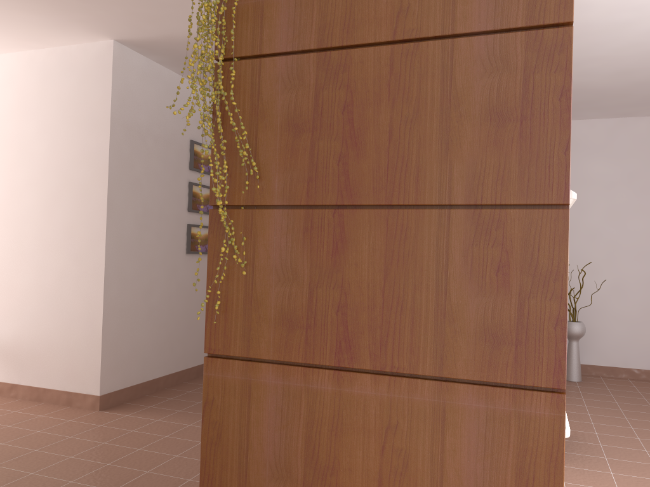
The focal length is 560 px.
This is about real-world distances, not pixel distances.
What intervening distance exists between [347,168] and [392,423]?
623mm

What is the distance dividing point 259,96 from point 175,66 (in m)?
3.15

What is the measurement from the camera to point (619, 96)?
4.73 metres

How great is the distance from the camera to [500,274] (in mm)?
1262

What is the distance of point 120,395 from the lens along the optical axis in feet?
12.9

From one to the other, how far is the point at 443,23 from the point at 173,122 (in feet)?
11.5

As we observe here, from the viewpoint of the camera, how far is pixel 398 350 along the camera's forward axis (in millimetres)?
1337

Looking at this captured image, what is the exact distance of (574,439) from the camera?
135 inches

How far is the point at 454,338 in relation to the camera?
1.29 metres

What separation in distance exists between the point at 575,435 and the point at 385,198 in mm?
2890

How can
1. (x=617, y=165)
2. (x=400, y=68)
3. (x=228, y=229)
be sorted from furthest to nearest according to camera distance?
(x=617, y=165) → (x=228, y=229) → (x=400, y=68)

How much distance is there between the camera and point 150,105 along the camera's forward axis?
4.18 meters

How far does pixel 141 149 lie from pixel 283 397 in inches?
123

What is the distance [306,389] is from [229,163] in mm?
625

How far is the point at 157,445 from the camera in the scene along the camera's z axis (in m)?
3.12

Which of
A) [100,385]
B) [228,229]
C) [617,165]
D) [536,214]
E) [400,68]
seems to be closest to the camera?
[536,214]

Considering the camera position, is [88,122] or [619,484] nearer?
[619,484]

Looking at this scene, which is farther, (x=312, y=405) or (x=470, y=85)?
(x=312, y=405)

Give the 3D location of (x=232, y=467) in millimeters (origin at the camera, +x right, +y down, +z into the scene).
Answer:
(-242, 587, 1477)

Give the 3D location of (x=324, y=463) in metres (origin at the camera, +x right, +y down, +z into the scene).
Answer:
(0.00, 0.54, 1.39)

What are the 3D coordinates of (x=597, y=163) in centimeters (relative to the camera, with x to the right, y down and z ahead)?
(266, -78, 549)

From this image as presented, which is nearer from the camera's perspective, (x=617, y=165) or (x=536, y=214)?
(x=536, y=214)

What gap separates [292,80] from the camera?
1453mm
